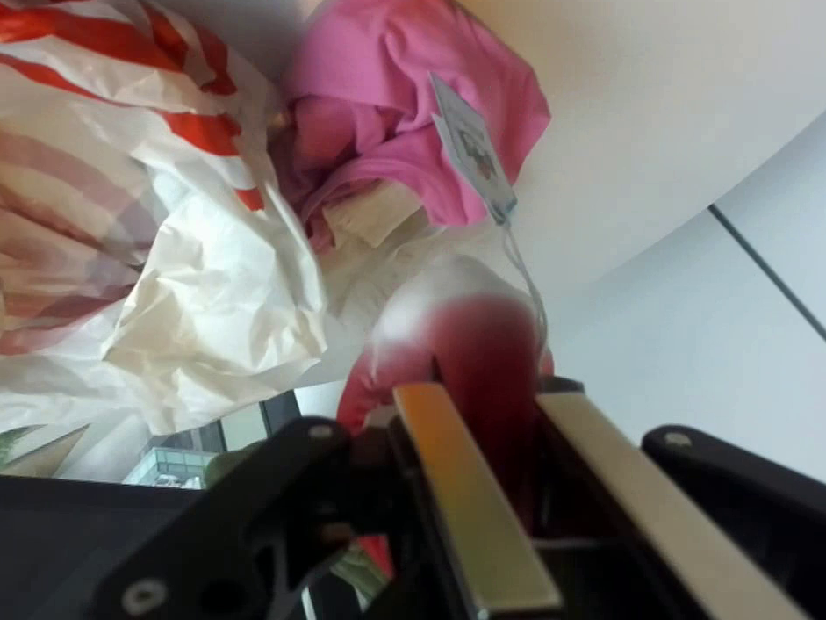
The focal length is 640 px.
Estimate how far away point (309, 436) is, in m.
0.119
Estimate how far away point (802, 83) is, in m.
0.606
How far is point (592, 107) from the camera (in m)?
0.545
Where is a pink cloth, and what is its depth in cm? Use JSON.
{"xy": [387, 37], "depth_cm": 37.9}
